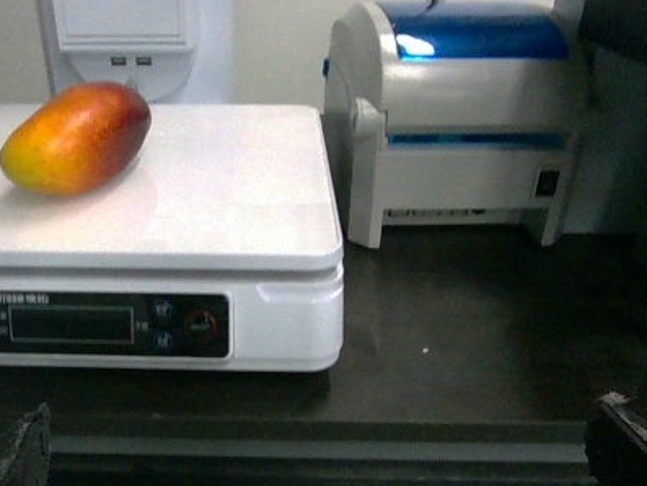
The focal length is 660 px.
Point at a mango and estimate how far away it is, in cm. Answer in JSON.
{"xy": [87, 132], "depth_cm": 38.3}
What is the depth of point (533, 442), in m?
0.371
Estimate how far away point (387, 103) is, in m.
0.471
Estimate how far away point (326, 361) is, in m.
0.371
